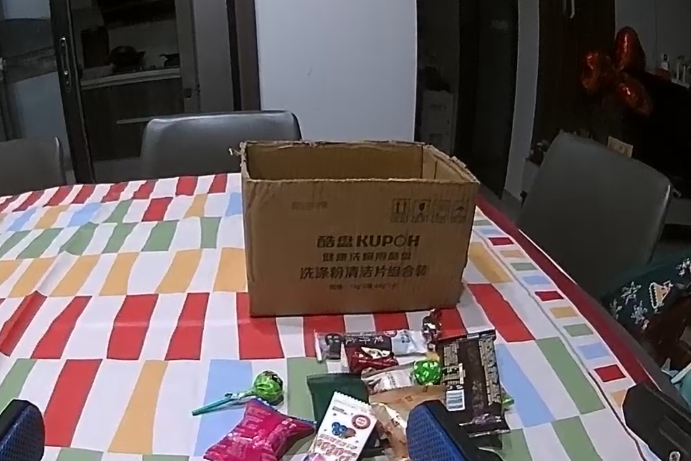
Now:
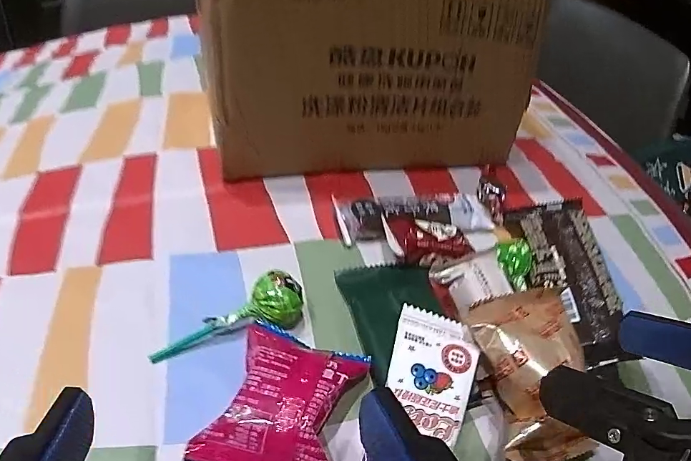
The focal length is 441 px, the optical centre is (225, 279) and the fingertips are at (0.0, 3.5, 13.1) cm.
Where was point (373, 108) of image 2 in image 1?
[347, 274]
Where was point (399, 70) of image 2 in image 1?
[364, 249]
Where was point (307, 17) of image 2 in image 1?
[303, 218]
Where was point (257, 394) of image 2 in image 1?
[245, 428]
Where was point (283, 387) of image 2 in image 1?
[259, 425]
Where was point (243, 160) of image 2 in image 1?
[263, 305]
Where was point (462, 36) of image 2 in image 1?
[408, 223]
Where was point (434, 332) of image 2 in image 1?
[351, 407]
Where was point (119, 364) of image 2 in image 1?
[173, 414]
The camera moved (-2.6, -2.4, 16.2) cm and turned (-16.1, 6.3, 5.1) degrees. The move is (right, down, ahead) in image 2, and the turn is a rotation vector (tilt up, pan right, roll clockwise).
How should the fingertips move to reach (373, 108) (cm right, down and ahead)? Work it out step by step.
Match in image 1: (347, 274)
Lens distortion: too large to triangulate
Depth by eye ≈ 25.4 cm
Right of the camera ≈ 9.4 cm
Down from the camera ≈ -10.8 cm
Offset = (right, down, depth) − fingertips = (9.4, -10.8, 25.4) − (0.0, 3.5, 13.1) = (9.4, -14.3, 12.3) cm
If I closed now, would that point be between the fingertips? no
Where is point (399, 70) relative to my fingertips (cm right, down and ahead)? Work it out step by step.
Match in image 1: (364, 249)
Lens distortion: too large to triangulate
Depth by eye ≈ 23.4 cm
Right of the camera ≈ 10.7 cm
Down from the camera ≈ -12.8 cm
Offset = (right, down, depth) − fingertips = (10.7, -12.8, 23.4) − (0.0, 3.5, 13.1) = (10.7, -16.3, 10.3) cm
If I closed now, would that point be between the fingertips? no
